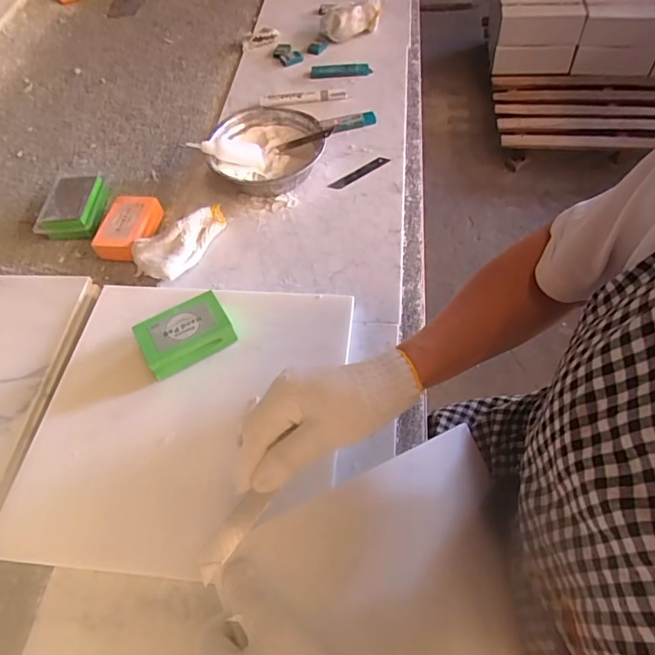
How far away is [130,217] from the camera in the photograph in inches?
25.56

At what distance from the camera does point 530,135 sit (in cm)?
177.1

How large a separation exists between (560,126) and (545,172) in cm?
19.6

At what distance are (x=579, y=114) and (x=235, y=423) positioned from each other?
1.948 meters

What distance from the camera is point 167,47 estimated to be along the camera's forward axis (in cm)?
94.4

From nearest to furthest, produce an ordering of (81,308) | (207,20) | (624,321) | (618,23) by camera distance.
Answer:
1. (624,321)
2. (81,308)
3. (207,20)
4. (618,23)

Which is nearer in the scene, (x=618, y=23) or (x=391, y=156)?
(x=391, y=156)

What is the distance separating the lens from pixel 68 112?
84.7 cm

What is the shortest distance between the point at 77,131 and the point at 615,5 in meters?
2.025

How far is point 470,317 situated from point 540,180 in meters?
1.643

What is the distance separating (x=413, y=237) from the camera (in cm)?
63.4

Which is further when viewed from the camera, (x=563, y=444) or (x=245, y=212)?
(x=245, y=212)

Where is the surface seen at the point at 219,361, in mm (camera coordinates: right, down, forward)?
(-113, 37, 510)

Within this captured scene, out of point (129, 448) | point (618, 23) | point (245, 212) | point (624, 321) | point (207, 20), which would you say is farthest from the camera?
point (618, 23)

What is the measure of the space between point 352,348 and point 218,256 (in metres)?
0.220

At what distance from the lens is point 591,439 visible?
0.828 feet

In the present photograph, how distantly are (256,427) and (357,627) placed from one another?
17.4 centimetres

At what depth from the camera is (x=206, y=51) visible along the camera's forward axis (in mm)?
923

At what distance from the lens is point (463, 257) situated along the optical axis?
63.22 inches

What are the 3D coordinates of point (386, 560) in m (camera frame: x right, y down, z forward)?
(0.050, 0.196, 0.391)

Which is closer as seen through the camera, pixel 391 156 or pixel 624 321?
pixel 624 321

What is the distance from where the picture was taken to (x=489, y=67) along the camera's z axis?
213.4cm

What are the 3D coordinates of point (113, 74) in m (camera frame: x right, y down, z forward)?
(-0.386, -0.459, 0.900)
